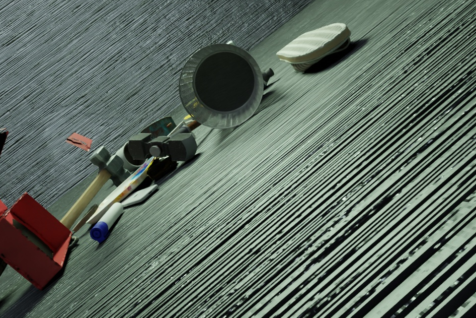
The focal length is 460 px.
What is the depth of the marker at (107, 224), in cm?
82.8
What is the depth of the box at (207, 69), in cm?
144.4
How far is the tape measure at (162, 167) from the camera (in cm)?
96.9
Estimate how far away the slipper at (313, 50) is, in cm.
89.1
